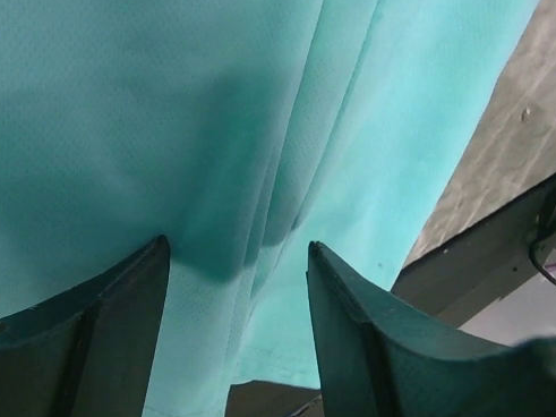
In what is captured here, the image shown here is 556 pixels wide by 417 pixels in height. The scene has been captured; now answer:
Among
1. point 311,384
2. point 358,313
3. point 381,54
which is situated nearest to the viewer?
point 358,313

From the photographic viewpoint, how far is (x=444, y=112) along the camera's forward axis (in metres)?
0.202

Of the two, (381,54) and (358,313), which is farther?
(381,54)

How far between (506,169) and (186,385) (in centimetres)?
23.0

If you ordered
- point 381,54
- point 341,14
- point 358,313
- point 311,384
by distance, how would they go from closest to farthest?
1. point 358,313
2. point 341,14
3. point 381,54
4. point 311,384

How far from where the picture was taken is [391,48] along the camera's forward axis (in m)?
0.173

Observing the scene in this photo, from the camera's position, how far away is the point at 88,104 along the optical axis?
4.50 inches

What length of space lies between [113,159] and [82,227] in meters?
0.023

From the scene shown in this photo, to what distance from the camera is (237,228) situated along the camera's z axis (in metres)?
0.155

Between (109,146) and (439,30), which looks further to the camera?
(439,30)

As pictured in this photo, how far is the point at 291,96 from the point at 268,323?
0.103m

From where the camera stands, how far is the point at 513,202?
0.322 meters

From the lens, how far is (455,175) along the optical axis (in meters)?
0.248

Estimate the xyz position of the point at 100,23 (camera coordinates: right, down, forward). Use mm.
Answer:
(-45, -47, 107)

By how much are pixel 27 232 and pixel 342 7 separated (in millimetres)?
118

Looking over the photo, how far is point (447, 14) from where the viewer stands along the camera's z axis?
179 millimetres

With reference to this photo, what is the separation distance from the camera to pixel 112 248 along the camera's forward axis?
139 mm

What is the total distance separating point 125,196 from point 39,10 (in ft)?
0.182

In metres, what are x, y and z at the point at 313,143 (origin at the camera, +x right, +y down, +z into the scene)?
(0.012, -0.024, 0.160)

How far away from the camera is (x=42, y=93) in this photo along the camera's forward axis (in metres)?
0.106

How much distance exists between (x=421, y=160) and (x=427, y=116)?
0.068 ft

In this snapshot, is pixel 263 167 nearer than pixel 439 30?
Yes

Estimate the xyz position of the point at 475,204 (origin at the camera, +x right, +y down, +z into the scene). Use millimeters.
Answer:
(123, -3, 283)
